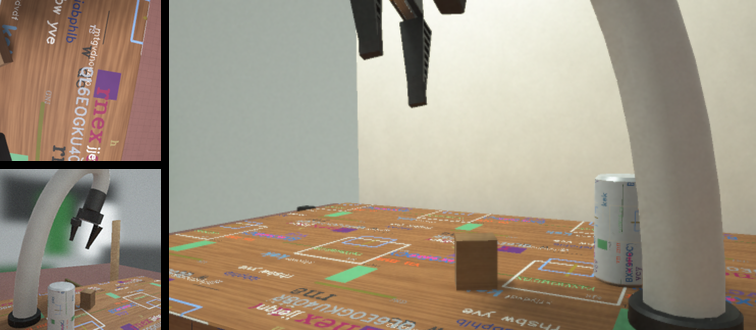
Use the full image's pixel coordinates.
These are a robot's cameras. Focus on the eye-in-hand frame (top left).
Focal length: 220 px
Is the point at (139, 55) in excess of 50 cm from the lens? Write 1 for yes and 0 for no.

0

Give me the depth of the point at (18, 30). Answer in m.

around 0.274 m

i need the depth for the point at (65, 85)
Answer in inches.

around 11.4 in

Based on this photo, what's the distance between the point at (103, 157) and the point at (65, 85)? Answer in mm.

around 121 mm

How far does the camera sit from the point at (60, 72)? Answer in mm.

around 287 mm

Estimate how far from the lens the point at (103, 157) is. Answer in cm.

around 30.9 cm

